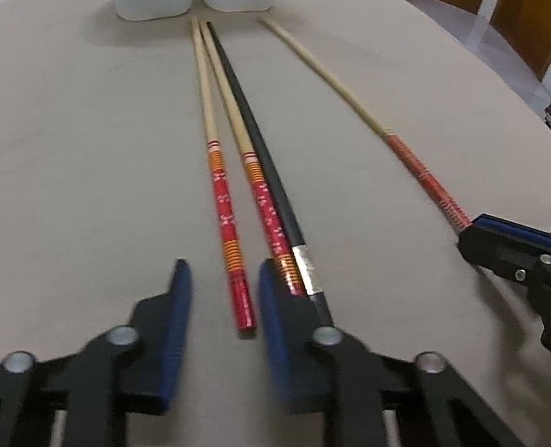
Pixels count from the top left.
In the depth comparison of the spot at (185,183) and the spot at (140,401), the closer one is the spot at (140,401).
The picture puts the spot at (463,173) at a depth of 18cm.
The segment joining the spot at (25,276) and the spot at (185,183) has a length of 8cm.
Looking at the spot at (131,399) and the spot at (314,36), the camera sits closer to the spot at (131,399).
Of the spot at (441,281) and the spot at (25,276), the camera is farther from the spot at (441,281).
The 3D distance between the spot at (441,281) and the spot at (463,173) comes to 8cm.
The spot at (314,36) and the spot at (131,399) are 26cm apart.
